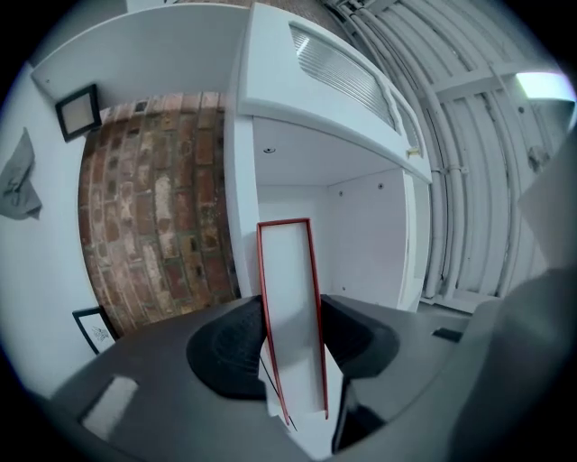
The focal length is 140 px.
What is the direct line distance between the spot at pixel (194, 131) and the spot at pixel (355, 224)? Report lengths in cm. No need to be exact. 54 centimetres
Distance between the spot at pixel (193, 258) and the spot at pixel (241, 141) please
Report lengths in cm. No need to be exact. 36 centimetres
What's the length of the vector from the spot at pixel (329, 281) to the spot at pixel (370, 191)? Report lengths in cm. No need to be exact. 33 centimetres
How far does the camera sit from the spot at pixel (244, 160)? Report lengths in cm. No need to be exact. 9 centimetres
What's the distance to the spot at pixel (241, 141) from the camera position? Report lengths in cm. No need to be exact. 9 centimetres
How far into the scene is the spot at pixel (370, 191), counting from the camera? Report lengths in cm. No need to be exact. 32 centimetres
